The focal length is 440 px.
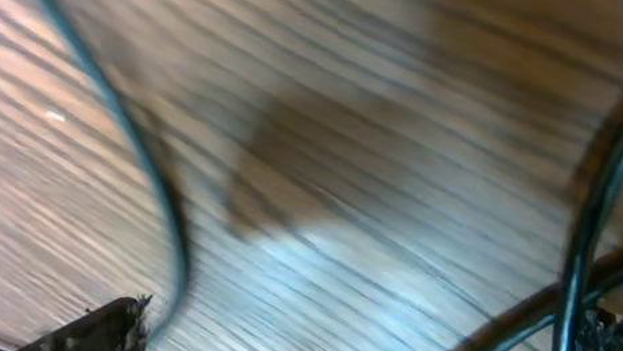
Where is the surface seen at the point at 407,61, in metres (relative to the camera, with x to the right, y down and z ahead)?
(0.019, -0.022, 0.084)

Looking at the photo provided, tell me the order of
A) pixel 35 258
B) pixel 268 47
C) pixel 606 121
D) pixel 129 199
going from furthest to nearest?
1. pixel 35 258
2. pixel 129 199
3. pixel 268 47
4. pixel 606 121

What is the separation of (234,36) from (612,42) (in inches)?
2.90

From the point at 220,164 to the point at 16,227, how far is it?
84mm

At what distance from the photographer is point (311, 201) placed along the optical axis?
10.5cm

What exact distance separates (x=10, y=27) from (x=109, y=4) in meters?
0.033

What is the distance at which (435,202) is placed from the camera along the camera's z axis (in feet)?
0.305

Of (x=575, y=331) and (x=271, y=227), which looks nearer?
(x=575, y=331)

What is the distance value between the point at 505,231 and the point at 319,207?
0.042m

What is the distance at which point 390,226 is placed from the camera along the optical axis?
9.9 centimetres

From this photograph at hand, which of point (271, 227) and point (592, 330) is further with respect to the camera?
point (271, 227)

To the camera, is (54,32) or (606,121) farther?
(54,32)

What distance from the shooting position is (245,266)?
0.395 ft

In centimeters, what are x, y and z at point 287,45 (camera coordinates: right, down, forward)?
(-0.5, -2.7, 9.2)

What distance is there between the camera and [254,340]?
0.426 ft

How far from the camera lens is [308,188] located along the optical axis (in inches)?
4.07

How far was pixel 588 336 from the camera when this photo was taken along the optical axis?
0.275 feet

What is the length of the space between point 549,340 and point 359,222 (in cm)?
5.2

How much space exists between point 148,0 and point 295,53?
3.6cm

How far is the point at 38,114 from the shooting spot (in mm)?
127

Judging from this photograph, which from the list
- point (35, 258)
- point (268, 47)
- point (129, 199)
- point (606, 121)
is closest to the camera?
point (606, 121)

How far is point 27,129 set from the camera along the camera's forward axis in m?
0.130

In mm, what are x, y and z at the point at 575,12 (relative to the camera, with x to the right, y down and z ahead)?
(45, -28, 70)
